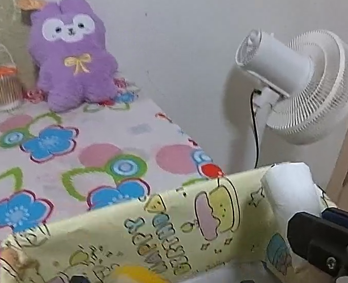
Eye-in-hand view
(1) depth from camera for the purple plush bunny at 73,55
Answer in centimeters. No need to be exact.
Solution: 48
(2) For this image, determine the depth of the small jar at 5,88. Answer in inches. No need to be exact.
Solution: 19
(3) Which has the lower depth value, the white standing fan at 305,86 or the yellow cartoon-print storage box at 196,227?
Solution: yellow cartoon-print storage box
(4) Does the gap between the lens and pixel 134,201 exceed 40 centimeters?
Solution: no
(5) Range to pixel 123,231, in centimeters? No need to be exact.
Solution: 17
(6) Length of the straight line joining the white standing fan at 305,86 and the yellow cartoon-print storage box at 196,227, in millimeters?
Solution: 559
